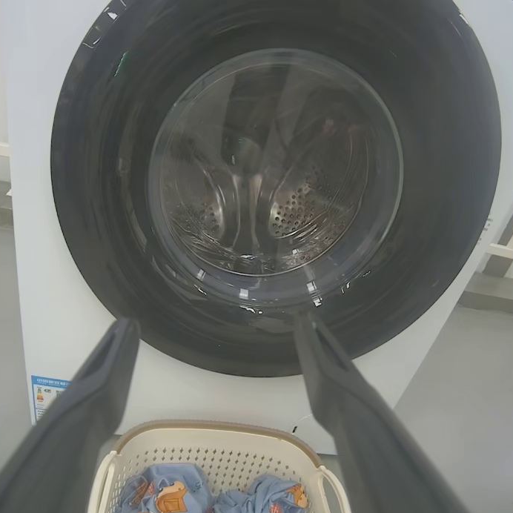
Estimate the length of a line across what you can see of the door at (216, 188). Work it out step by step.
True size ~ 46.2 cm
Edges: (53, 188), (495, 188)
Apparent size = 495 - 53 = 442 px
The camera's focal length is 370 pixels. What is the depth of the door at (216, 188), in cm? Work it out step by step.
Distance = focal length * true size / apparent size = 370 * 46.2 / 442 = 38.7 cm
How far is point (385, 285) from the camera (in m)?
0.453
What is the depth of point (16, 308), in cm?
84.1
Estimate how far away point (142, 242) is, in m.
0.432
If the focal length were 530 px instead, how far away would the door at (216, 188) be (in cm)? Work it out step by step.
Distance = focal length * true size / apparent size = 530 * 46.2 / 442 = 55.4 cm
